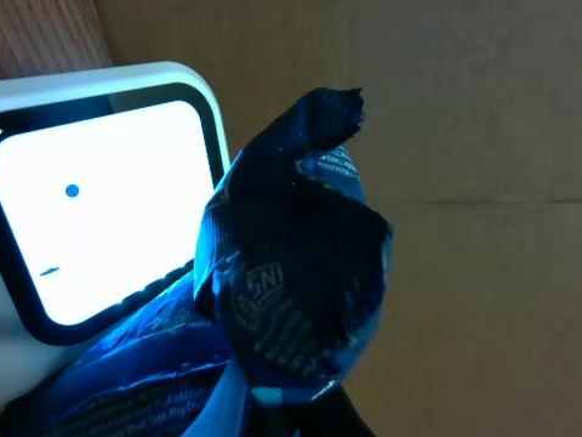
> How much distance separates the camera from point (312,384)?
~6.2 centimetres
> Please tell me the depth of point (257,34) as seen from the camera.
~20.0 centimetres
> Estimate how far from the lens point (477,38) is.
~17.3 centimetres
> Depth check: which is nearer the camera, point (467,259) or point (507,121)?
Point (507,121)
